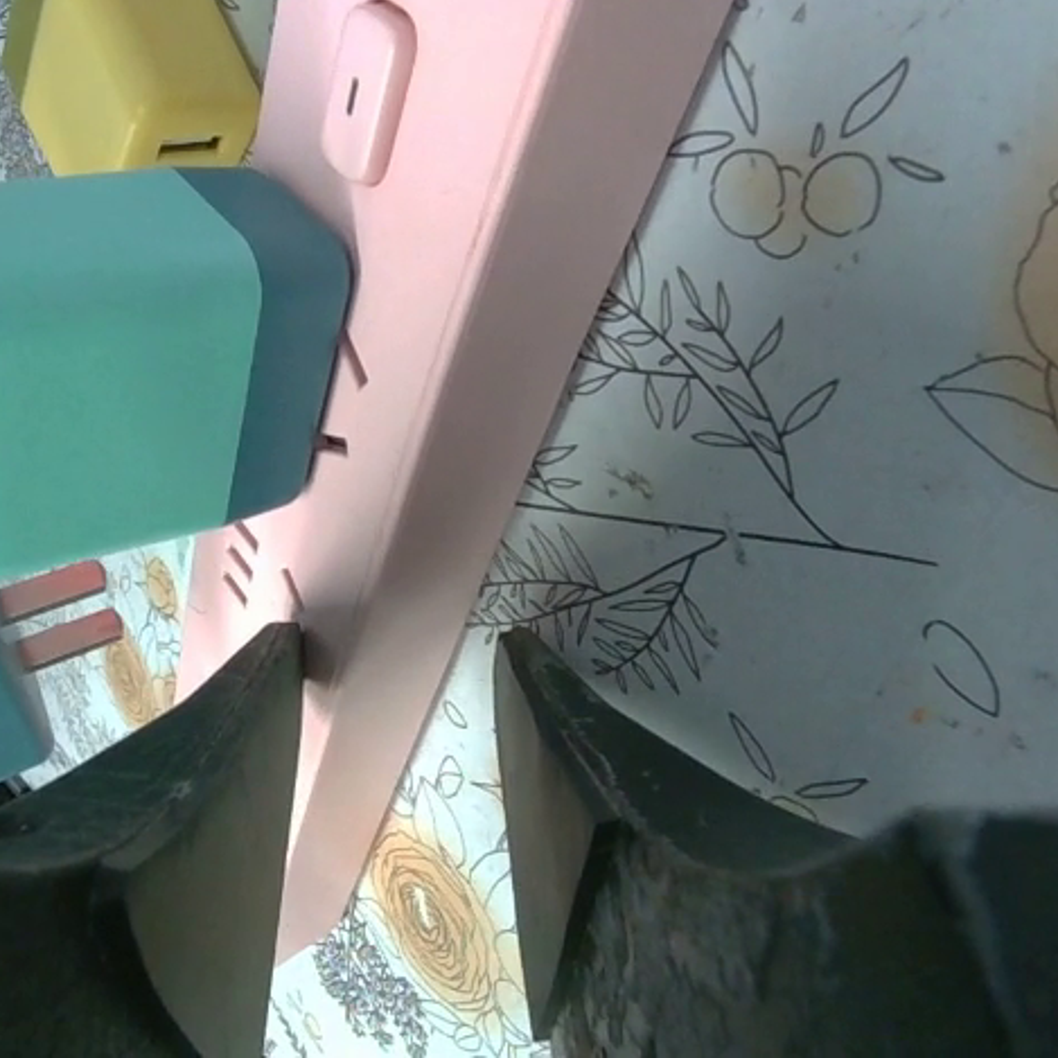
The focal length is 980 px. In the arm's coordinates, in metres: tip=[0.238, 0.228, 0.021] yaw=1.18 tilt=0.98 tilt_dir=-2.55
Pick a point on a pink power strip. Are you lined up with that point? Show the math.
Pink power strip: pixel (470, 98)
Going straight down, the gripper lands at: (399, 647)
Gap right in the image ≈ 0.027 m
Gap up in the image ≈ 0.077 m
Image right, in the arm's axes = (cos(yaw), sin(yaw)) = (cos(1.18), sin(1.18)) = (0.381, 0.925)
Image up, in the arm's axes = (-sin(yaw), cos(yaw)) = (-0.925, 0.381)
Move = gap right × image right + gap up × image up = 0.027 × (0.381, 0.925) + 0.077 × (-0.925, 0.381) = (-0.061, 0.054) m
Target = tip + move = (0.238, 0.228) + (-0.061, 0.054) = (0.177, 0.282) m
Distance to move = √((-0.061)² + 0.054²) = 0.081 m
Lined up (within 0.02 m)? 0.081 ≥ 0.02, so no
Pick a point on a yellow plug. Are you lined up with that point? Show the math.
Yellow plug: pixel (125, 66)
Going straight down, the gripper lands at: (399, 647)
Gap right in the image ≈ -0.058 m
Gap up in the image ≈ 0.083 m
Image right, in the arm's axes = (cos(yaw), sin(yaw)) = (cos(1.18), sin(1.18)) = (0.381, 0.925)
Image up, in the arm's axes = (-sin(yaw), cos(yaw)) = (-0.925, 0.381)
Move = gap right × image right + gap up × image up = -0.058 × (0.381, 0.925) + 0.083 × (-0.925, 0.381) = (-0.099, -0.022) m
Target = tip + move = (0.238, 0.228) + (-0.099, -0.022) = (0.139, 0.206) m
Distance to move = √((-0.099)² + (-0.022)²) = 0.101 m
Lined up (within 0.02 m)? 0.101 ≥ 0.02, so no
